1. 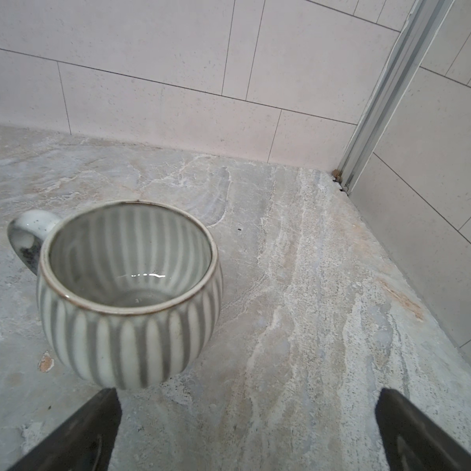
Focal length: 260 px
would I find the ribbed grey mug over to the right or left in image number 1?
left

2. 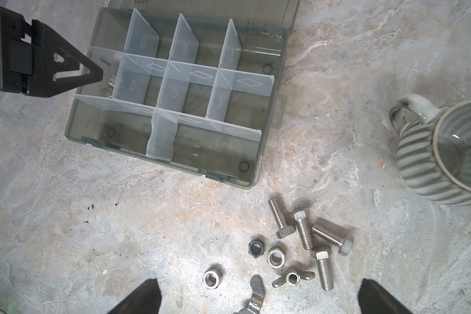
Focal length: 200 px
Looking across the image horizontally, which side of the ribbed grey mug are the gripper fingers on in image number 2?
left

